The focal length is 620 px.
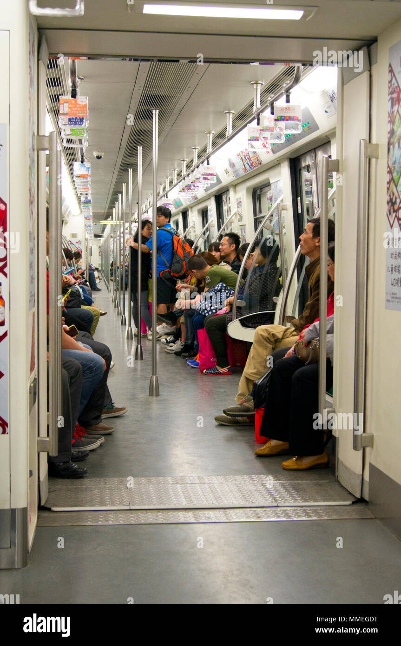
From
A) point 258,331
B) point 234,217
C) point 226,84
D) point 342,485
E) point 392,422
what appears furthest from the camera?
point 234,217

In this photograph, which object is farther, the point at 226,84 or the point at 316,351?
the point at 226,84

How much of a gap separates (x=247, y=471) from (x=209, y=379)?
2977 mm

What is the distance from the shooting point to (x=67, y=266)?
760 cm

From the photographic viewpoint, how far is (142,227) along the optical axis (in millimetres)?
9211

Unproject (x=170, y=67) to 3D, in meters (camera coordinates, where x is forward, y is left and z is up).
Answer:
(5.86, 0.29, 2.42)

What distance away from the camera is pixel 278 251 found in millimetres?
6730

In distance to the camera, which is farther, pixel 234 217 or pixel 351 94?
pixel 234 217

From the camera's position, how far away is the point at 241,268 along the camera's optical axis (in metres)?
6.71

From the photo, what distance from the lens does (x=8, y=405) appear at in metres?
2.49

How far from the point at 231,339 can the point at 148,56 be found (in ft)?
13.3

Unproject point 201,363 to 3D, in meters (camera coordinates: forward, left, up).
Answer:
(7.14, -0.02, -0.46)

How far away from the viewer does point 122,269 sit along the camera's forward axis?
1452cm

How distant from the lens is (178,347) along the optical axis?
8.80 metres

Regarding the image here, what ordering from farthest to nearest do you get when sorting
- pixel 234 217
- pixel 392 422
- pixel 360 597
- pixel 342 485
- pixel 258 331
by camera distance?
pixel 234 217 > pixel 258 331 > pixel 342 485 > pixel 392 422 > pixel 360 597

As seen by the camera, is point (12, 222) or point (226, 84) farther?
point (226, 84)

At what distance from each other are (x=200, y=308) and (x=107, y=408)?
243 cm

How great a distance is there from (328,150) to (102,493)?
455cm

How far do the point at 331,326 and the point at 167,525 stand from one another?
1.62 m

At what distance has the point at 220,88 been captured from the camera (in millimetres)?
6594

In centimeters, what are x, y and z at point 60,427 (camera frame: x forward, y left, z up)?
(336, 76, -57)

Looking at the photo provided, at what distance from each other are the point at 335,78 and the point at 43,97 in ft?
10.7

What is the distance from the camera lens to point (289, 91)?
18.4ft
